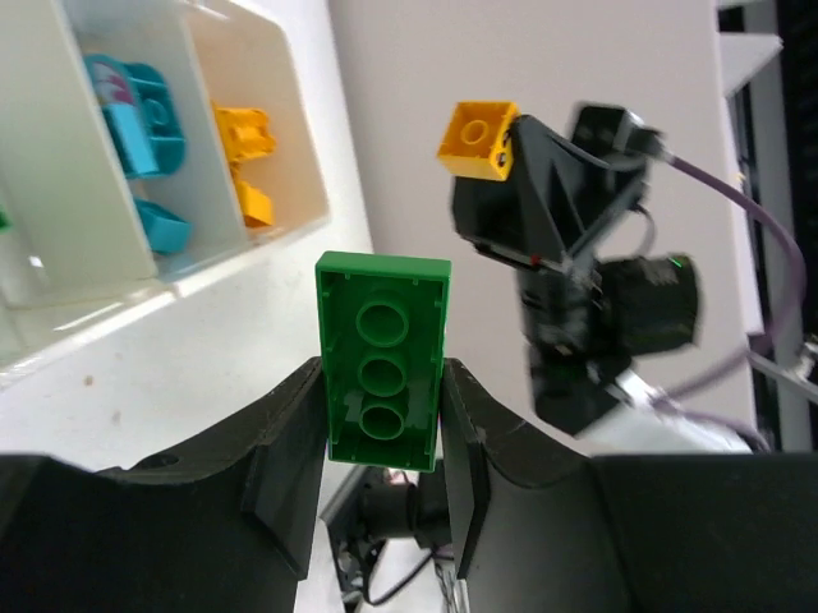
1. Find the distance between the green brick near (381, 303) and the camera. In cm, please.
11.9 centimetres
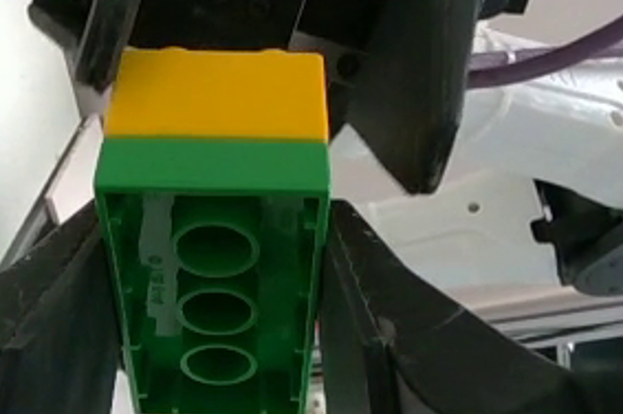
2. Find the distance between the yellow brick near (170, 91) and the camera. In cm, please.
13.0 centimetres
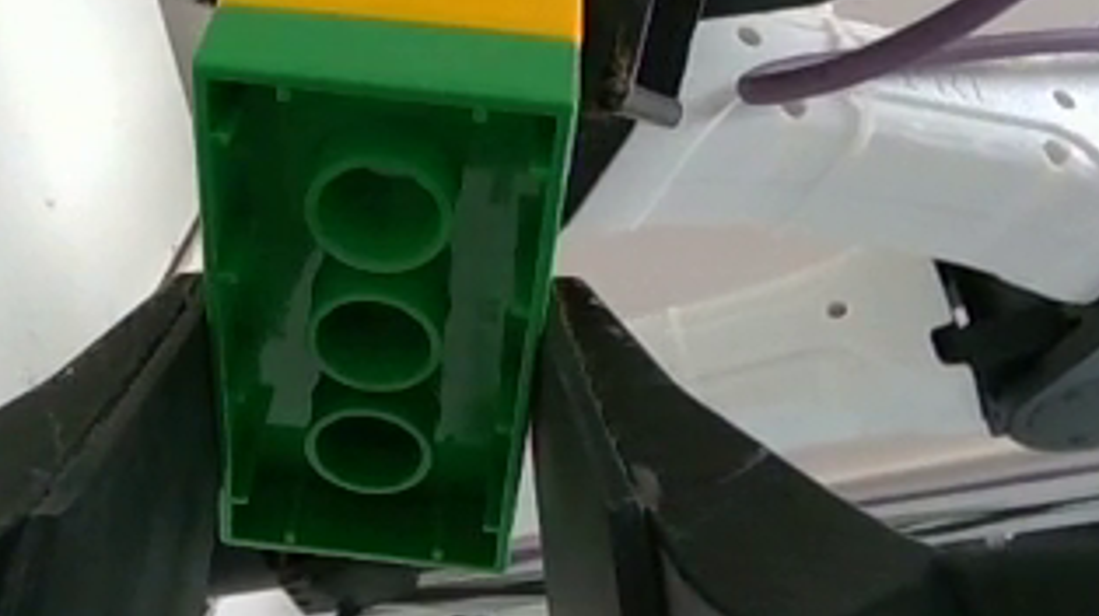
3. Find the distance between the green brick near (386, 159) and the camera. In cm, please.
11.6 centimetres
